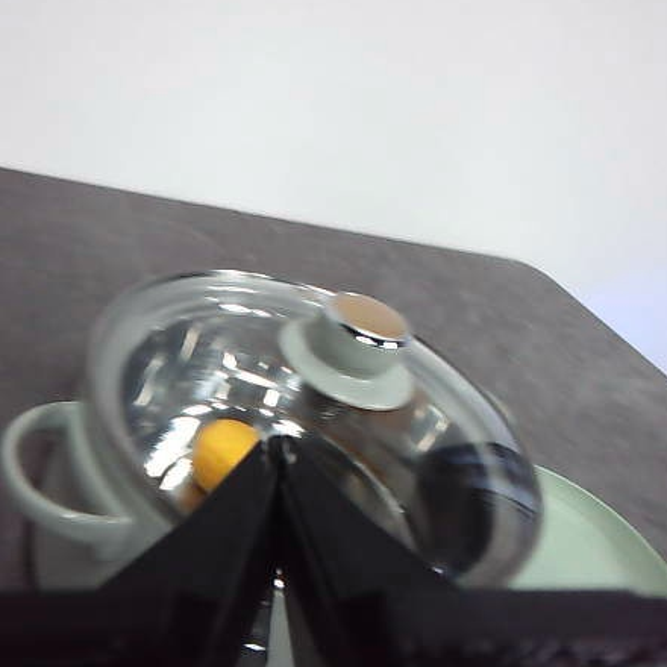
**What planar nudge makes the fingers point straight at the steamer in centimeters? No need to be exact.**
6 centimetres to the left, 8 centimetres down

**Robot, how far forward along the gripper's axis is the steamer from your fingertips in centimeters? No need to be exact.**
About 12 centimetres

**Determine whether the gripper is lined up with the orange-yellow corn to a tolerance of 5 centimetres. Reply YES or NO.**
NO

